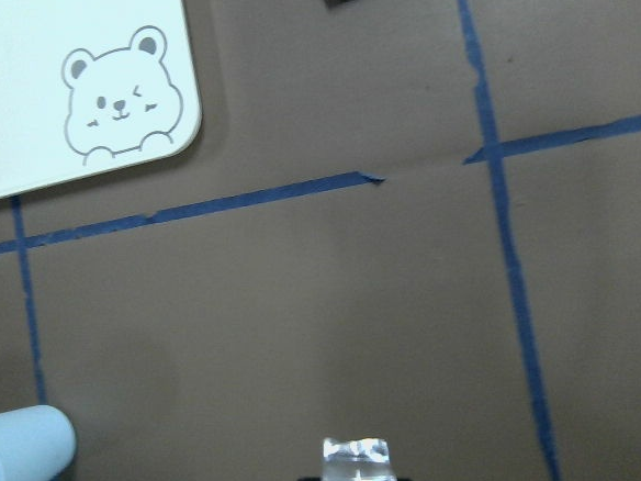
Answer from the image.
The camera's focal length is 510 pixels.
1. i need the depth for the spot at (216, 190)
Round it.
Around 0.39 m.
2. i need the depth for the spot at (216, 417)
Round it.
Around 0.39 m.
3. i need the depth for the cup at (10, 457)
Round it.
Around 0.35 m.
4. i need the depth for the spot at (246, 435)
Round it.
Around 0.38 m.
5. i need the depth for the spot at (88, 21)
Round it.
Around 0.42 m.
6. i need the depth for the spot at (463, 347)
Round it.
Around 0.34 m.
